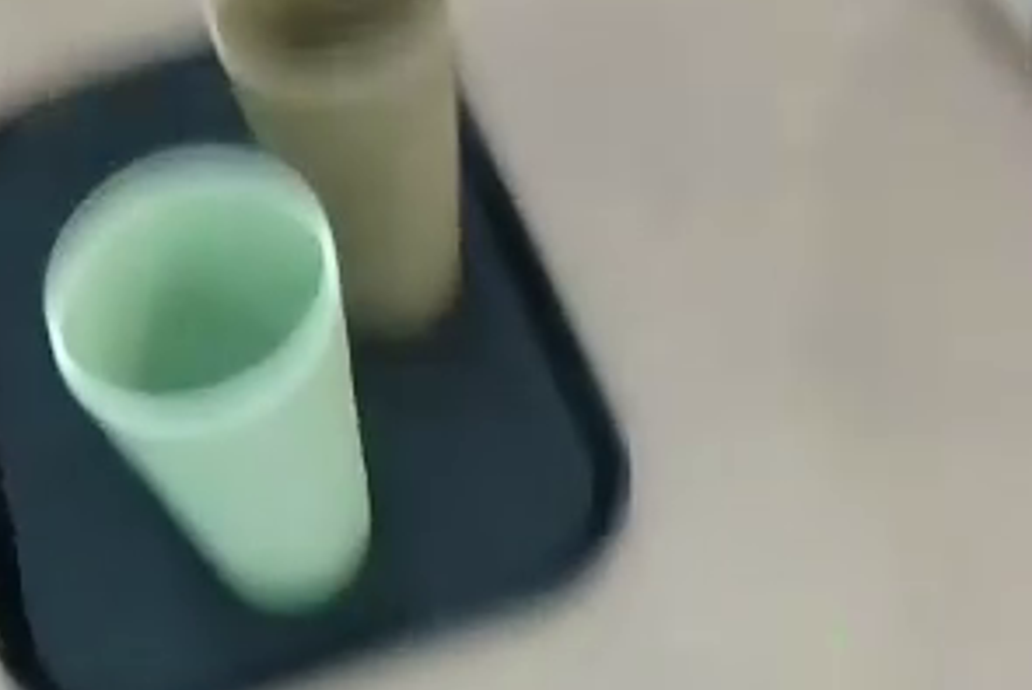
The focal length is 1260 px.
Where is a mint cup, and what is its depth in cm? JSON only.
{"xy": [194, 299], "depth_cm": 41.5}
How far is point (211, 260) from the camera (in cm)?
40.4
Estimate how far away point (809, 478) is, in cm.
48.3
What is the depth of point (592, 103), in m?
0.583
